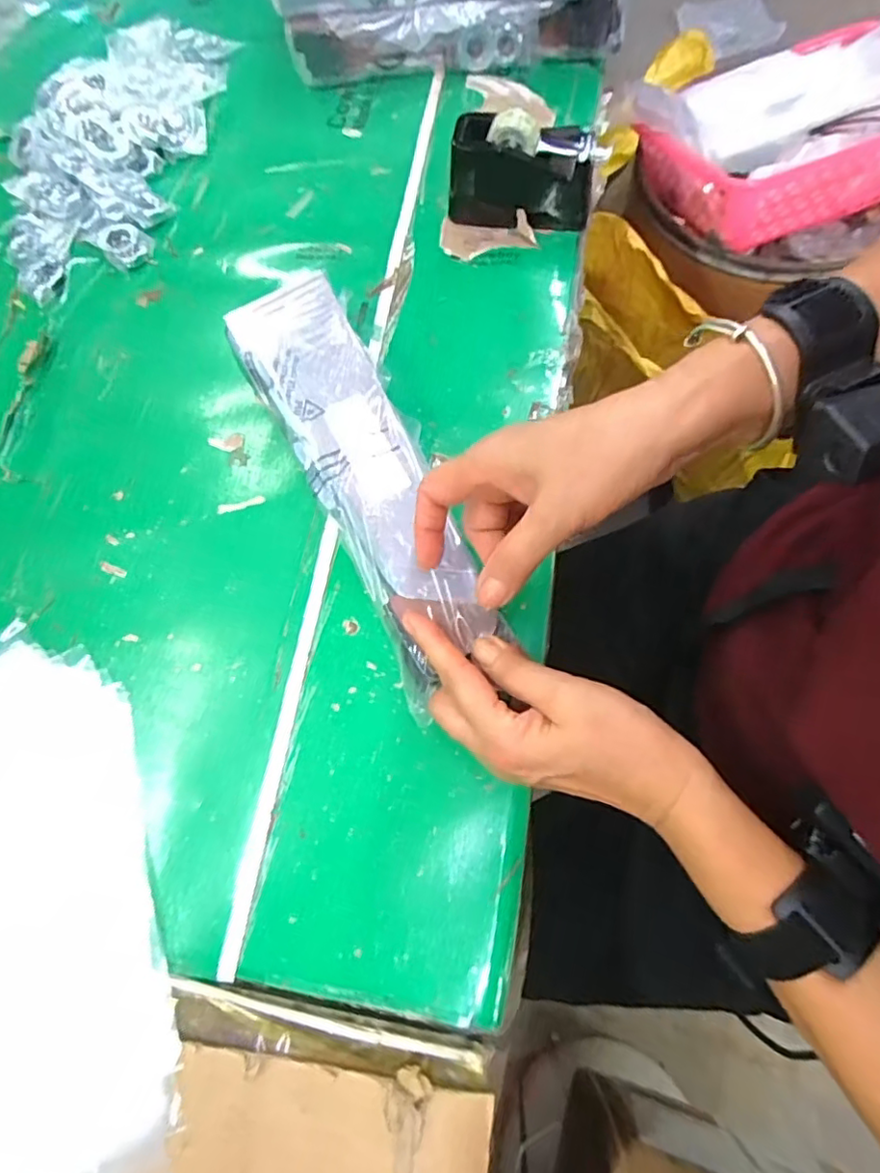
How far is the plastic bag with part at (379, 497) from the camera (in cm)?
39.5
